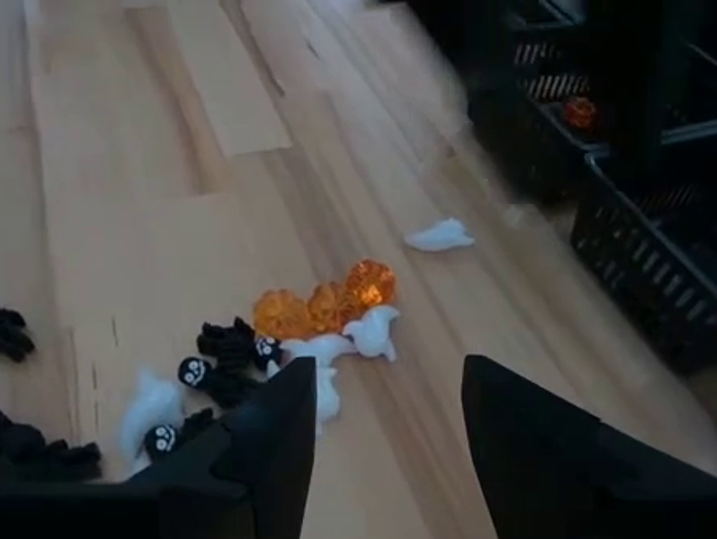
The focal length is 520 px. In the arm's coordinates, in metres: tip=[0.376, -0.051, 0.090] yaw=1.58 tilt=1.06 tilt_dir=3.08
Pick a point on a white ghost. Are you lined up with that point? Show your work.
White ghost: at (446, 236)
Spot straight below the gripper: (335, 518)
Gap right in the picture ≈ 0.054 m
Gap up in the picture ≈ 0.135 m
Picture right, in the arm's axes = (cos(yaw), sin(yaw)) = (cos(1.58), sin(1.58)) = (-0.009, 1.000)
Picture up, in the arm's axes = (-sin(yaw), cos(yaw)) = (-1.000, -0.009)
Move = gap right · picture right + gap up · picture up = 0.054 · (-0.009, 1.000) + 0.135 · (-1.000, -0.009) = (-0.135, 0.053) m
New position = tip + move = (0.376, -0.051) + (-0.135, 0.053) = (0.241, 0.002) m
Length of the move = √((-0.135)² + 0.053²) = 0.145 m
Lined up (within 0.02 m)? 0.145 ≥ 0.02, so no
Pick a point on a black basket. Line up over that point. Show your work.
Black basket: at (708, 244)
Spot straight below the gripper: (335, 518)
Gap right in the picture ≈ 0.218 m
Gap up in the picture ≈ 0.159 m
Picture right, in the arm's axes = (cos(yaw), sin(yaw)) = (cos(1.58), sin(1.58)) = (-0.009, 1.000)
Picture up, in the arm's axes = (-sin(yaw), cos(yaw)) = (-1.000, -0.009)
Move = gap right · picture right + gap up · picture up = 0.218 · (-0.009, 1.000) + 0.159 · (-1.000, -0.009) = (-0.161, 0.217) m
New position = tip + move = (0.376, -0.051) + (-0.161, 0.217) = (0.215, 0.166) m
Length of the move = √((-0.161)² + 0.217²) = 0.270 m
Lined up already (within 0.02 m)? 0.270 ≥ 0.02, so no
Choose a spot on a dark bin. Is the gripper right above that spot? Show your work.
Dark bin: at (537, 149)
Spot straight below the gripper: (335, 518)
Gap right in the picture ≈ 0.103 m
Gap up in the picture ≈ 0.179 m
Picture right, in the arm's axes = (cos(yaw), sin(yaw)) = (cos(1.58), sin(1.58)) = (-0.009, 1.000)
Picture up, in the arm's axes = (-sin(yaw), cos(yaw)) = (-1.000, -0.009)
Move = gap right · picture right + gap up · picture up = 0.103 · (-0.009, 1.000) + 0.179 · (-1.000, -0.009) = (-0.180, 0.101) m
New position = tip + move = (0.376, -0.051) + (-0.180, 0.101) = (0.196, 0.050) m
Length of the move = √((-0.180)² + 0.101²) = 0.206 m
Lined up (within 0.02 m)? 0.206 ≥ 0.02, so no
